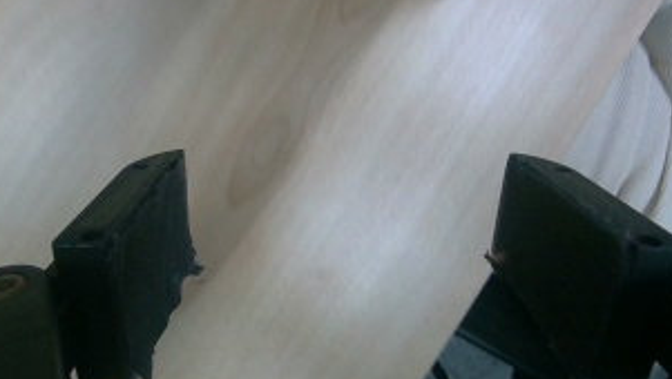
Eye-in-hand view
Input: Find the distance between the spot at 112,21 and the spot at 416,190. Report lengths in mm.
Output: It's about 158 mm.
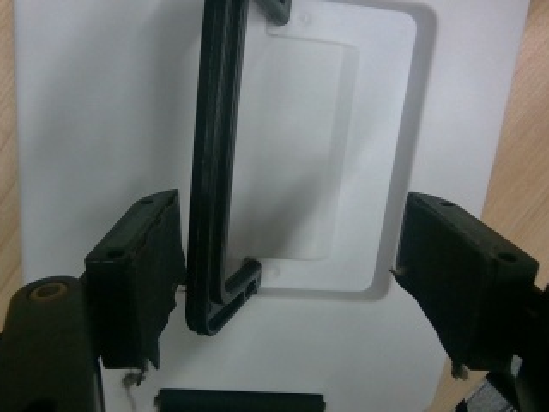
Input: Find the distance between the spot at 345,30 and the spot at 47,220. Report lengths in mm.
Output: It's about 133 mm.
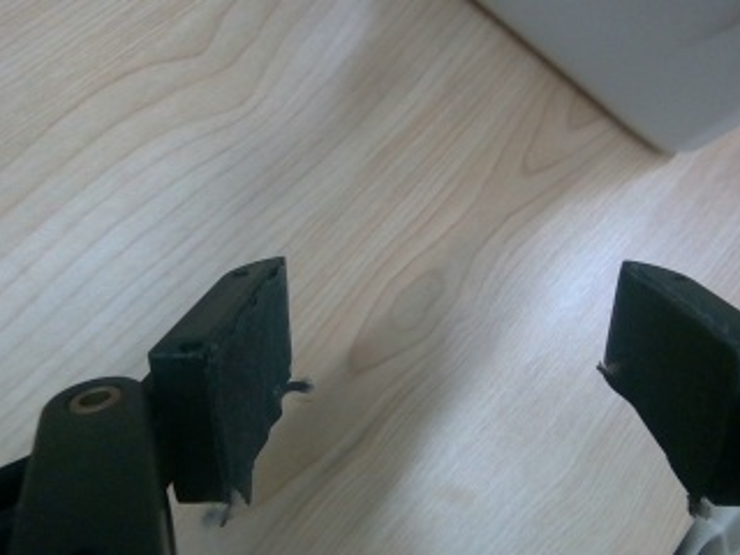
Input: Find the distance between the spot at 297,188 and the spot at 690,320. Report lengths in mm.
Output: It's about 134 mm.
